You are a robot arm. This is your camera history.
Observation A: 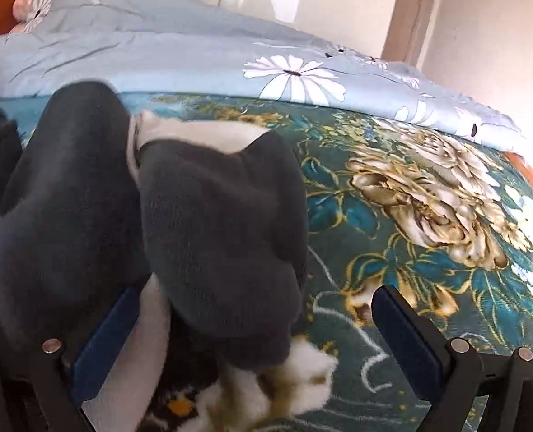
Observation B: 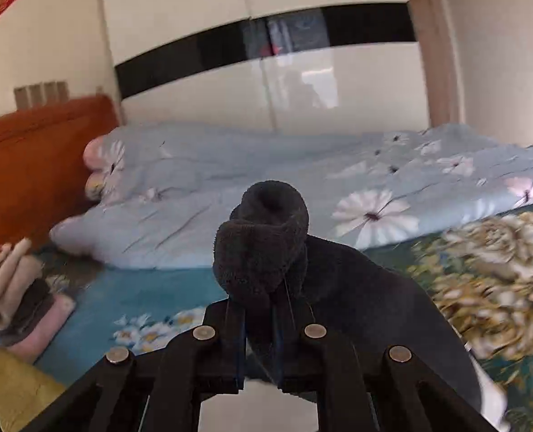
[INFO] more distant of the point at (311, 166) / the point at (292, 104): point at (292, 104)
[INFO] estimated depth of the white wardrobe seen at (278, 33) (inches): 56.4
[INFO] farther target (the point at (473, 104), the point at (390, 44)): point at (473, 104)
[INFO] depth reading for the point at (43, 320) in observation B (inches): 16.9
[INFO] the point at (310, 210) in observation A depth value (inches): 9.5
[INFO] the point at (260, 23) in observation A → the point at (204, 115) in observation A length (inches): 32.1
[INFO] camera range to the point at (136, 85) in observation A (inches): 16.1
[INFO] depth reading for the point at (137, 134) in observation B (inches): 42.1
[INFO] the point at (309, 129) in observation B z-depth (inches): 65.9
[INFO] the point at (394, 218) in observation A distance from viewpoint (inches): 9.9
